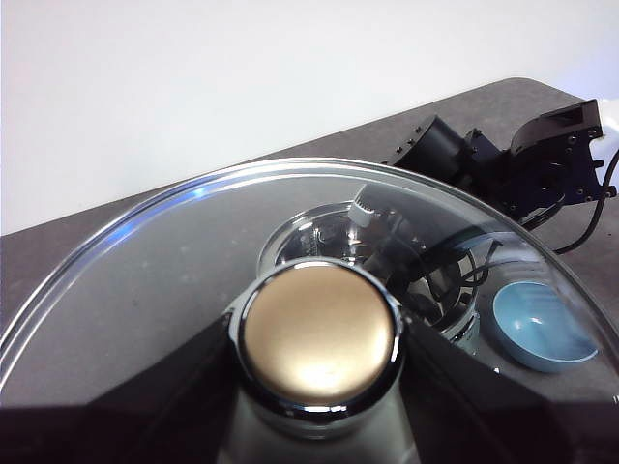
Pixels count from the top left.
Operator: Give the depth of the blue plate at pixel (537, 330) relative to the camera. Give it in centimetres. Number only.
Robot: 54.2
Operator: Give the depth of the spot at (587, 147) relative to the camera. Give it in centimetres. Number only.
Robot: 33.2
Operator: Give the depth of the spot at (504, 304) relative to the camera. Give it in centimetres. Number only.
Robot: 53.4
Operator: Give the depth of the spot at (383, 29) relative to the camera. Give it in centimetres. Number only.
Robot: 90.2
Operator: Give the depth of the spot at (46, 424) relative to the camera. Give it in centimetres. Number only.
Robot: 5.5
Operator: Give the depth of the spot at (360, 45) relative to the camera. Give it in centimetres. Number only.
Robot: 90.1
